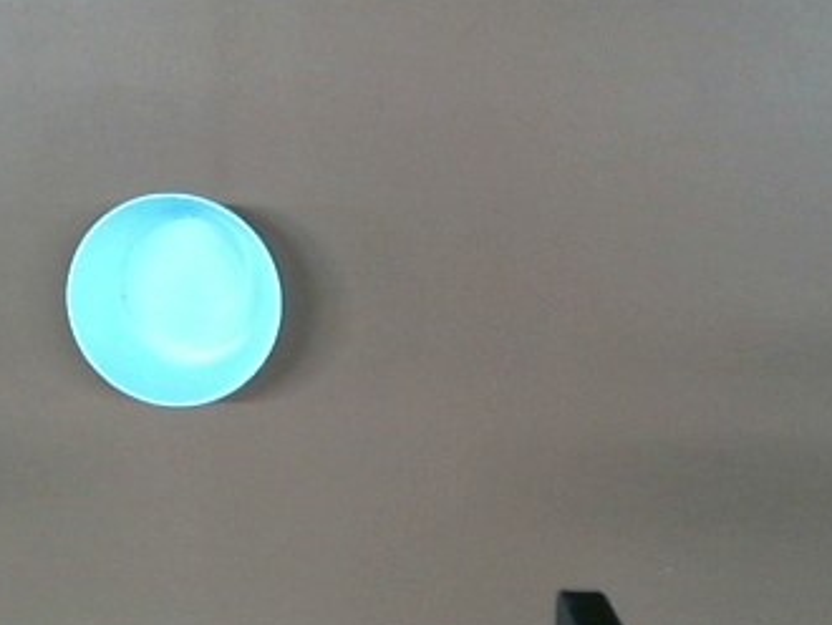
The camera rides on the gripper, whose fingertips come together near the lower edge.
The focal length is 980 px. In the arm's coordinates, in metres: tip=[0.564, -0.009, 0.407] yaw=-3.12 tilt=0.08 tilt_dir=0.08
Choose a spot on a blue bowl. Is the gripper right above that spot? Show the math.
Blue bowl: pixel (175, 301)
Spot straight below the gripper: (375, 276)
Gap right in the image ≈ -0.117 m
Gap up in the image ≈ -0.014 m
Image right, in the arm's axes = (cos(yaw), sin(yaw)) = (cos(-3.12), sin(-3.12)) = (-1.000, -0.022)
Image up, in the arm's axes = (-sin(yaw), cos(yaw)) = (0.022, -1.000)
Move = gap right × image right + gap up × image up = -0.117 × (-1.000, -0.022) + (-0.014) × (0.022, -1.000) = (0.117, 0.017) m
Target = tip + move = (0.564, -0.009) + (0.117, 0.017) = (0.681, 0.008) m
Length of the move = √(0.117² + 0.017²) = 0.118 m
Lined up (within 0.02 m)? 0.118 ≥ 0.02, so no
